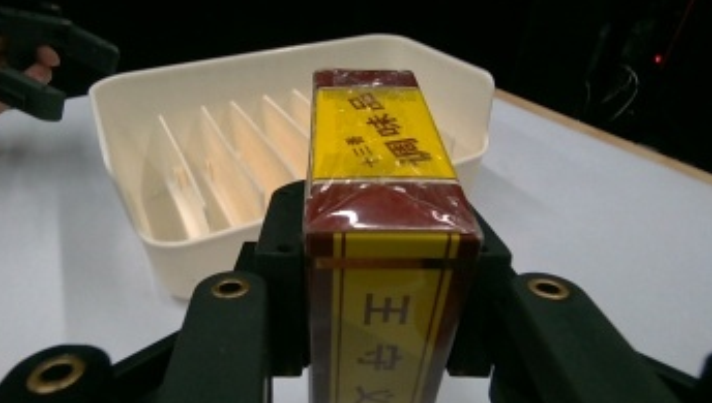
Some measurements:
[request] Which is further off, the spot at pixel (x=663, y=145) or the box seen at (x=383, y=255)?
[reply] the spot at pixel (x=663, y=145)
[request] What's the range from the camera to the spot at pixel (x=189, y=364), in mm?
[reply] 55 millimetres
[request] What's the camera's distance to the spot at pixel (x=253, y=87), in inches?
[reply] 12.9 inches
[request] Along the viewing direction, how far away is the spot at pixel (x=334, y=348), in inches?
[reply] 3.2 inches
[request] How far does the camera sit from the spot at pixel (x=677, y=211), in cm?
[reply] 33.4 centimetres
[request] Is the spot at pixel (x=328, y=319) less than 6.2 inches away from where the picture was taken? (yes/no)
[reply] yes
